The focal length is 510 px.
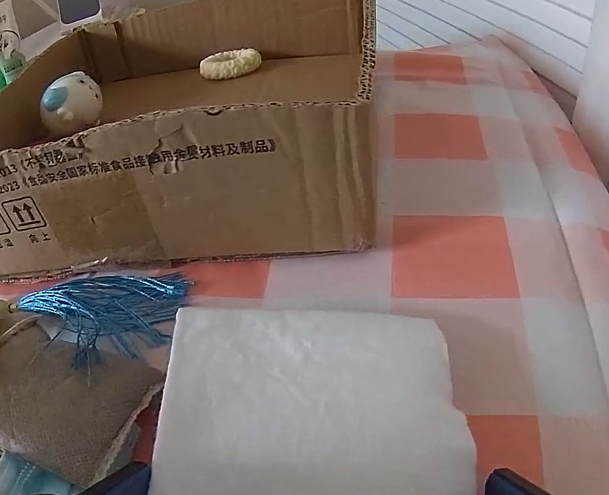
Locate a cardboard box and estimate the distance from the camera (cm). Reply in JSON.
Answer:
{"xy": [203, 183], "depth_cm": 21.1}

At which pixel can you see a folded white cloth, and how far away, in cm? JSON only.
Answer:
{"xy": [313, 423], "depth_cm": 13.9}

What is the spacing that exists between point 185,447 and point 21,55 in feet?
2.406

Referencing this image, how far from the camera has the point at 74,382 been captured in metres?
0.176

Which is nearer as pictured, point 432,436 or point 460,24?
point 432,436

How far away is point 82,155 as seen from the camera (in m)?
0.204

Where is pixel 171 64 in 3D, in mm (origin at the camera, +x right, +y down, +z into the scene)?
(-117, -166, 427)

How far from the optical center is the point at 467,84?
1.223 feet

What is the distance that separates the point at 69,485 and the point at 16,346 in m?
0.067

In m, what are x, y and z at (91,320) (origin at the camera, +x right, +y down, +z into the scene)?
(-0.093, 0.029, 0.209)

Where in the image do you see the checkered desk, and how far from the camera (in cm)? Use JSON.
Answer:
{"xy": [478, 265], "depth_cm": 22.4}

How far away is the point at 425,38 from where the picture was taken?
62.6cm

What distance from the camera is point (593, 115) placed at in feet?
1.057

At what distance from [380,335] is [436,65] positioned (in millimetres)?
313

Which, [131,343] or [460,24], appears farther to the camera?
[460,24]

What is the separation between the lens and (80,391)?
0.571ft

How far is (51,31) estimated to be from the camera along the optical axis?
79.2 centimetres

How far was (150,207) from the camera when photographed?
222 mm

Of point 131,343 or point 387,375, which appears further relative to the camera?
point 131,343

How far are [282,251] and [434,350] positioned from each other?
0.098 metres
